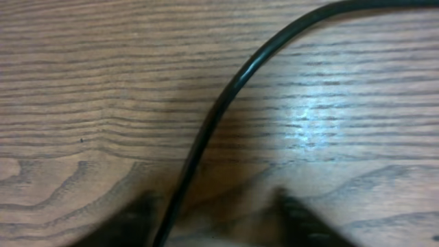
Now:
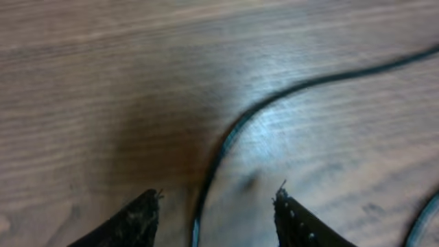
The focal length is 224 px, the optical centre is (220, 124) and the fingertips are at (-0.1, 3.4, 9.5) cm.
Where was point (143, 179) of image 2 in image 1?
[156, 146]
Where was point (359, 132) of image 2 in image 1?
out of view
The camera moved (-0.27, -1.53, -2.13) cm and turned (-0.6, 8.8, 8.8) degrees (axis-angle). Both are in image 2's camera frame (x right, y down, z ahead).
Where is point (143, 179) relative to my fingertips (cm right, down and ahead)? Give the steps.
Match in image 1: (156, 146)
Lens distortion: small
Corrected for the turn = (156, 146) rotated by (0.6, -8.8, -8.8) degrees = (121, 158)
Parallax in x = 121 - 143 = -22 px
Pixels from centre = 121 - 220 = -99 px
Depth = (focal length * move right - pixels from centre * move ahead) / parallax = (224 * (-0.27) - (-99) * (-2.13)) / (-22) = (-60.48 - 210.87) / (-22) = -271.35 / (-22) = 12.3 cm
Right of the camera = (x - centre x) * depth / focal length = (143 - 220) * 12.3 / 224 = -4.2 cm
Down from the camera = (y - centre y) * depth / focal length = (179 - 124) * 12.3 / 224 = 3.0 cm
Offset = (right, down, depth) - fingertips = (-4.2, 3.0, 12.3) - (-0.1, 3.4, 9.5) = (-4.1, -0.4, 2.8) cm
Would closing now pinch that exact spot? no
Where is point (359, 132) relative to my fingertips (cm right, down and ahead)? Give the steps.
Match in image 1: out of view, so can't triangulate
Depth ~ 12.4 cm
Right of the camera = (x - centre x) * depth / focal length = (359 - 220) * 12.4 / 224 = 7.7 cm
Down from the camera = (y - centre y) * depth / focal length = (132 - 124) * 12.4 / 224 = 0.4 cm
Offset = (right, down, depth) - fingertips = (7.7, 0.4, 12.4) - (-0.1, 3.4, 9.5) = (7.8, -3.0, 2.9) cm
Would closing now pinch that exact spot? no
